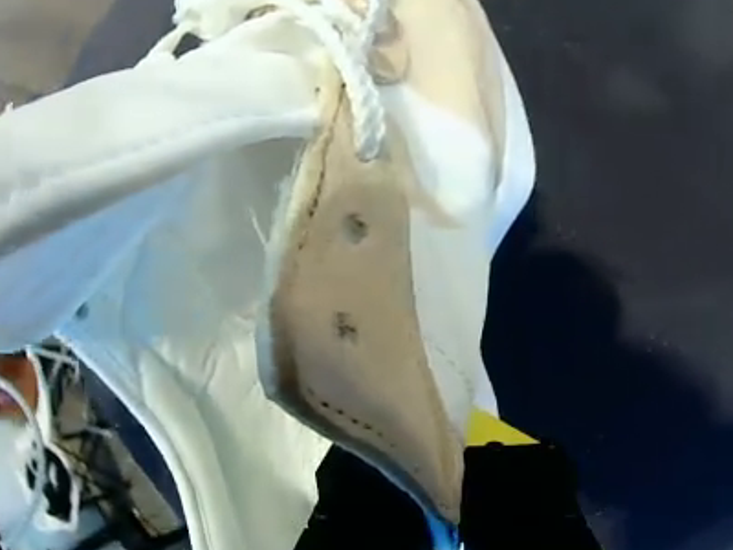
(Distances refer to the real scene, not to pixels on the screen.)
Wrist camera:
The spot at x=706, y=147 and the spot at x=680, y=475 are 21.5 cm apart.
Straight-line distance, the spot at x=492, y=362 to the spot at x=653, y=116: 18.3 cm.
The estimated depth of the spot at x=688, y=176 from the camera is 16.4 cm.
